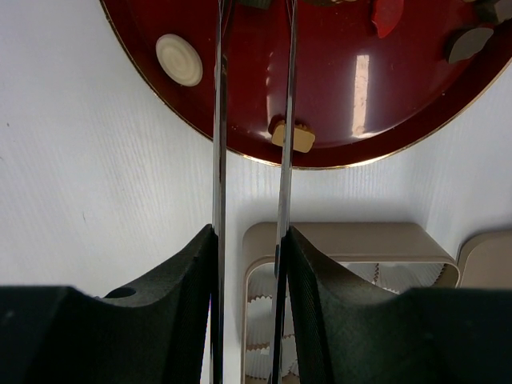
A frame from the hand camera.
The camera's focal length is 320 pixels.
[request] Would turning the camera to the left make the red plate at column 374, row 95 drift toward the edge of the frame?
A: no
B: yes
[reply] B
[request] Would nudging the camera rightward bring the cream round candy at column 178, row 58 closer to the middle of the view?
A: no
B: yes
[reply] A
